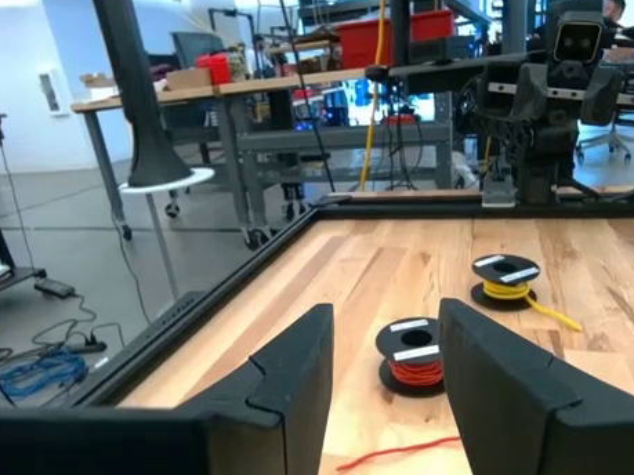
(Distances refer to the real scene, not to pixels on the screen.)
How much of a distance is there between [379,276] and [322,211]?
0.27m

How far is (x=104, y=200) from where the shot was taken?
4350 millimetres

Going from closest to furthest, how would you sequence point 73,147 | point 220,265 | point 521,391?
point 521,391 → point 220,265 → point 73,147

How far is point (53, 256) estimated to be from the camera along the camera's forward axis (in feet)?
10.55

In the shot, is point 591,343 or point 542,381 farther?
point 591,343

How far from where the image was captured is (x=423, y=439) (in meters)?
0.30

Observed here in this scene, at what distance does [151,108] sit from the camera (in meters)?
1.86

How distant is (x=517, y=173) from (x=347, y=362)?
17.98 inches

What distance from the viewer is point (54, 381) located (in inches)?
69.02

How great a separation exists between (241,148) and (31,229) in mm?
2312

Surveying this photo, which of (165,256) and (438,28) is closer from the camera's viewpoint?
(438,28)

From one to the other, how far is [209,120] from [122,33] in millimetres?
1757

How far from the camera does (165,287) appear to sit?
2.45m

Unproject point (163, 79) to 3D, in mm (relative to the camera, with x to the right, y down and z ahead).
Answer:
(-955, -991, 2884)

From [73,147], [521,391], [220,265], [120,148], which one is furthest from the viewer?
[73,147]

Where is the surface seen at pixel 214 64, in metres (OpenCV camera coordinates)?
(-0.596, -1.019, 2.689)

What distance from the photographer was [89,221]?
381.0 centimetres

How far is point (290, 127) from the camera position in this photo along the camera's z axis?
3027mm

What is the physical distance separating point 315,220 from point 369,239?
0.14 meters

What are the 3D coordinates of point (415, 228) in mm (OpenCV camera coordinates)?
(155, -14, 698)

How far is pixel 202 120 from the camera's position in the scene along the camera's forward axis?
137.94 inches

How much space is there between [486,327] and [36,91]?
6.36m

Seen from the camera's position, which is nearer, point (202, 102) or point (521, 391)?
point (521, 391)
